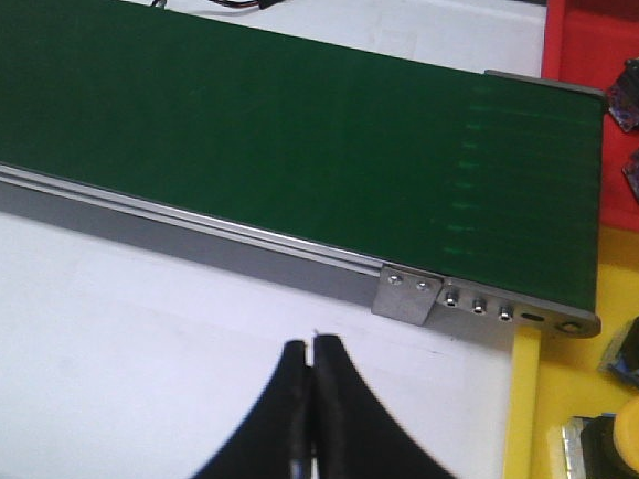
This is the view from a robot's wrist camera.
alignment move for the yellow tray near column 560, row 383? Answer in a sentence.
The end effector points straight at the yellow tray after shifting 14.7 centimeters to the right and 12.9 centimeters down.

Moving forward 30 centimeters along where it's aimed, does the hand stay short of the yellow tray? True or false?
False.

What two moves in the plane perpendicular to the gripper's axis would put the TCP in line with the yellow button near column 638, row 432? Answer in a sentence.
For the TCP to aim directly at the yellow button near column 638, row 432, the required in-plane correction is 14.3 centimeters to the right and 9.7 centimeters down.

Please estimate how far the yellow button near column 638, row 432 lies ahead of the gripper tips along its pointing axis. Answer in a sentence.
The axial distance from the jaws to the yellow button near column 638, row 432 is 10.0 centimeters.

